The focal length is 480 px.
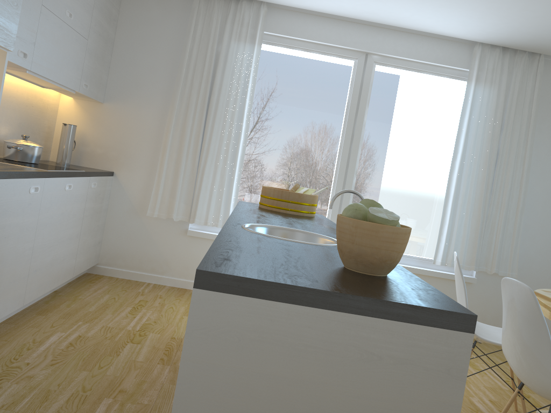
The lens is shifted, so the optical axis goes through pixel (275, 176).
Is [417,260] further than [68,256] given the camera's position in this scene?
Yes

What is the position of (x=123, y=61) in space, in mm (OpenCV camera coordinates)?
(-1390, -1051, 4355)

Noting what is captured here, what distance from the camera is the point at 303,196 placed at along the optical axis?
9.78 ft

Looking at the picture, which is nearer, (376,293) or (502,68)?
(376,293)

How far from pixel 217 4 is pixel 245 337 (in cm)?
386

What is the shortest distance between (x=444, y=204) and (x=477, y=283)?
32.4 inches

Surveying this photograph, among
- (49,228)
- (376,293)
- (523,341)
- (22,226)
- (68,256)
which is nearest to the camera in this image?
(376,293)

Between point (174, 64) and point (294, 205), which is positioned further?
point (174, 64)

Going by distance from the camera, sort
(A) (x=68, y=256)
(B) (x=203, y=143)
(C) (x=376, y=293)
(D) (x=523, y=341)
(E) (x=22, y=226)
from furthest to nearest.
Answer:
(B) (x=203, y=143) → (A) (x=68, y=256) → (E) (x=22, y=226) → (D) (x=523, y=341) → (C) (x=376, y=293)

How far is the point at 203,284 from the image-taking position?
0.98 meters

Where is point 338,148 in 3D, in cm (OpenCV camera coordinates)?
(60, -26, 453)

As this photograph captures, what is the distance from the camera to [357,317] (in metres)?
1.00

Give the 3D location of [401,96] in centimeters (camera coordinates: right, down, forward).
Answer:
(121, -76, 455)

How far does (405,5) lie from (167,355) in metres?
3.15

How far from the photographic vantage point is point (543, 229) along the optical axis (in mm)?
4521

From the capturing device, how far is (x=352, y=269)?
128cm

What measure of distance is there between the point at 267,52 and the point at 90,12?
5.19 ft

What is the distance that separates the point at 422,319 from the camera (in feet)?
3.29

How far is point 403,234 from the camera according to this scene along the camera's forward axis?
1.25 metres

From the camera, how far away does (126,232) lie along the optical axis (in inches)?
172

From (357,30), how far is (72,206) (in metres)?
2.91

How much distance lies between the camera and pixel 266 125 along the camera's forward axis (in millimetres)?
4504

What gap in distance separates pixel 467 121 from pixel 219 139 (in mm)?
2291
